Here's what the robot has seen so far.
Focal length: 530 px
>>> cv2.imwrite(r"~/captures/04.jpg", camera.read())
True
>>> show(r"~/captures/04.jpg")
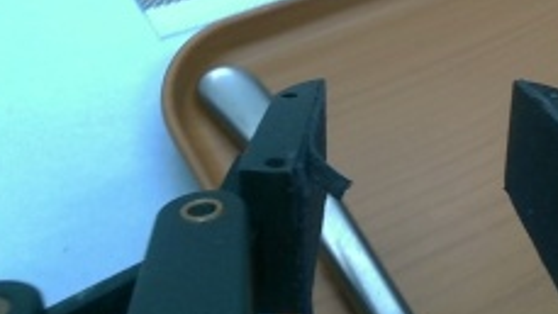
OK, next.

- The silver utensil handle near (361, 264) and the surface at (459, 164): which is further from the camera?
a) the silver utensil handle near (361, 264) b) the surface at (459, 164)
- b)
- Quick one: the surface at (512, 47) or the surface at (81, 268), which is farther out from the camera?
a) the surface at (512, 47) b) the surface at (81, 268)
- a)
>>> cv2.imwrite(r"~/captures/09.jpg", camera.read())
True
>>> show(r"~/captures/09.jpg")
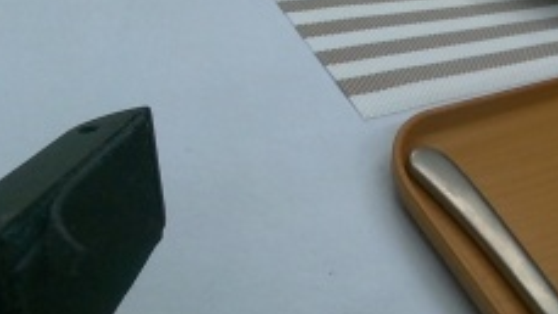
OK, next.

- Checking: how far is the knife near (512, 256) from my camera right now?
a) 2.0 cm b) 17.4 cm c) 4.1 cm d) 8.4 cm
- b)
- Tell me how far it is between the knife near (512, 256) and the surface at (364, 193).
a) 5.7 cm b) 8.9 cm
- a)
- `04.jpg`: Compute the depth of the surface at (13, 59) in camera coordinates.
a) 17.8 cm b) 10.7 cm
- a)
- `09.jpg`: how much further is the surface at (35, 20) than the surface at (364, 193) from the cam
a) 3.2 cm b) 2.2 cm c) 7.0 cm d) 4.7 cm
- d)
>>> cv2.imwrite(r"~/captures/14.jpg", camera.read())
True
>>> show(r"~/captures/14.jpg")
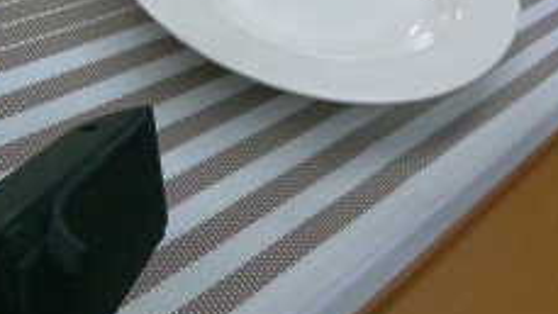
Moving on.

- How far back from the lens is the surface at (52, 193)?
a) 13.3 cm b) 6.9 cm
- b)
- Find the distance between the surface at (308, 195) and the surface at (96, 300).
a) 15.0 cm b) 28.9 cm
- a)
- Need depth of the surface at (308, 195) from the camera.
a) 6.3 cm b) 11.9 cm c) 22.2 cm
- c)
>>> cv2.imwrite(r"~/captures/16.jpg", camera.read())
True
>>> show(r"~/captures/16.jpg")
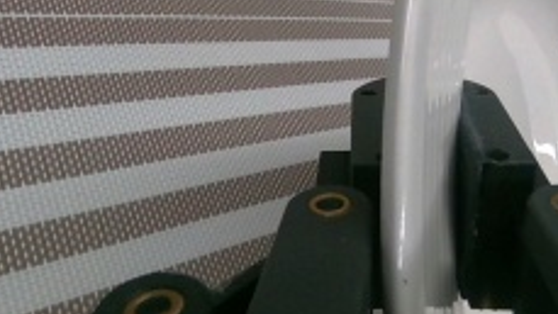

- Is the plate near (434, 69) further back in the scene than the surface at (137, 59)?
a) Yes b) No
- b)
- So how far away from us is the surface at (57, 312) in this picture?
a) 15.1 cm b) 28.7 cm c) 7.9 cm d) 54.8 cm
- a)
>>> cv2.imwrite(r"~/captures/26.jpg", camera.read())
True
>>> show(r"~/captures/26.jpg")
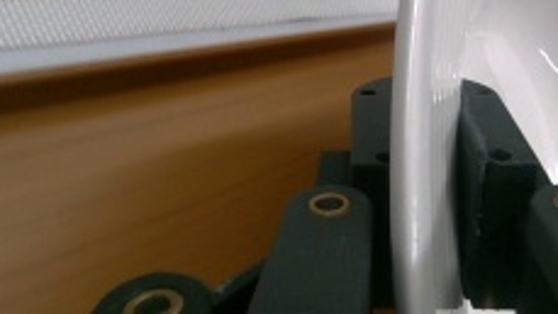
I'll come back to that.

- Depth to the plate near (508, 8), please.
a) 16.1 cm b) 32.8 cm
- a)
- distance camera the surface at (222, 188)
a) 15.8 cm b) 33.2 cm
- a)
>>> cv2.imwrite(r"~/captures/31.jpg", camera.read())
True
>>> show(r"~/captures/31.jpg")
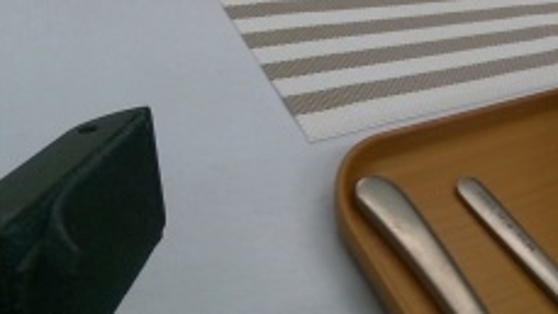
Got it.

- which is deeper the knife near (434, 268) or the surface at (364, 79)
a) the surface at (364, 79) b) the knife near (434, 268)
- a)
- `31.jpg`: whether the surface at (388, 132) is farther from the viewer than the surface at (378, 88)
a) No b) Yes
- a)
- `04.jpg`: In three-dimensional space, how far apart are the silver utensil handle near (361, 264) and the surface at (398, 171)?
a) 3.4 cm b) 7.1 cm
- a)
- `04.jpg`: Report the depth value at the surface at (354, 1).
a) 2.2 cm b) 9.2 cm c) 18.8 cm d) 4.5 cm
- c)
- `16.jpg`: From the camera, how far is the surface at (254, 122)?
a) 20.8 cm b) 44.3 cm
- a)
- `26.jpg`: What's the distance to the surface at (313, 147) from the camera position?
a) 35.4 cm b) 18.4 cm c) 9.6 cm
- b)
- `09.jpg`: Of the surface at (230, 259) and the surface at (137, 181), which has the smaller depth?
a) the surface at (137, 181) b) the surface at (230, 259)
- a)
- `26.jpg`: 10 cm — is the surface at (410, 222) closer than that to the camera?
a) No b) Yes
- b)
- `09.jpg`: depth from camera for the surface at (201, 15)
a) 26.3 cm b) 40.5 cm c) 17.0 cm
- a)
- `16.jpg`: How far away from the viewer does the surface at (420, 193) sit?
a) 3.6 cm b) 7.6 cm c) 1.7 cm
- b)
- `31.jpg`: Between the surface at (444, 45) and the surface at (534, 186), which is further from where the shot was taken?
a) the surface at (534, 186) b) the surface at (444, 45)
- b)
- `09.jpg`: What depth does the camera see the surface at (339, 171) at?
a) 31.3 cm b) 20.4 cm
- b)
